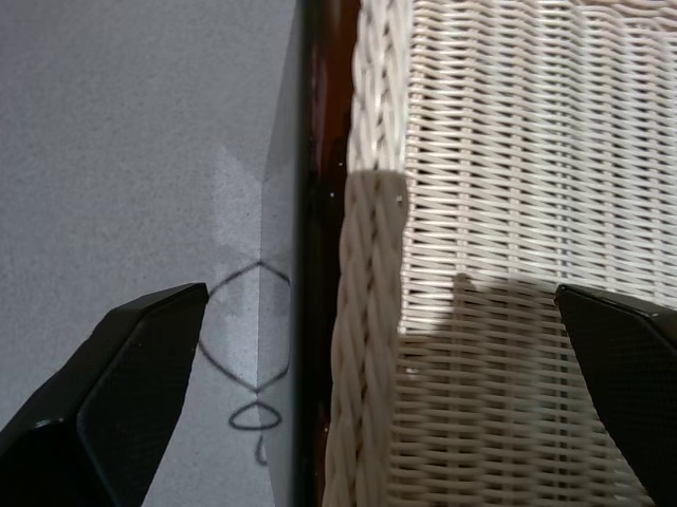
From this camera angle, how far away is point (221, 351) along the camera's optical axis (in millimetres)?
488

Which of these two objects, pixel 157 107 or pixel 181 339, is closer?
pixel 181 339

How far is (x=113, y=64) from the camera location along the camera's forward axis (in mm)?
516

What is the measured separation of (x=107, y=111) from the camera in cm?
50.9

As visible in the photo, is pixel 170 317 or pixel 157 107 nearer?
pixel 170 317

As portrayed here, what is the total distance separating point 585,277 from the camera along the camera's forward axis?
0.578 ft

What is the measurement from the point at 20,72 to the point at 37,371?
14.51 inches

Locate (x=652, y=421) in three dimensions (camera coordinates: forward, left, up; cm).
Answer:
(7.4, -5.8, -3.0)

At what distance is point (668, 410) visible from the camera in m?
0.071

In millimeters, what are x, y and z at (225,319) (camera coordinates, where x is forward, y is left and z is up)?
(491, 130, -74)

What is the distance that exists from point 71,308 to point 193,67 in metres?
0.330

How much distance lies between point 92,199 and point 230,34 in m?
0.269

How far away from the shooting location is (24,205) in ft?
1.609

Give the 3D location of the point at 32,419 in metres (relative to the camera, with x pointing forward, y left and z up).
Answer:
(0.058, 0.043, -0.023)

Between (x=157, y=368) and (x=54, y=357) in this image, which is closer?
(x=157, y=368)

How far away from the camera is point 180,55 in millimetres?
521

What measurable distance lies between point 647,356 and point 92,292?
0.533 meters

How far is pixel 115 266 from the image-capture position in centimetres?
48.7

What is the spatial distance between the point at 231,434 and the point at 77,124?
0.421 metres

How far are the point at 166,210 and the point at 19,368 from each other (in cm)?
24.3

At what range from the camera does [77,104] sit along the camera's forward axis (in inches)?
20.02
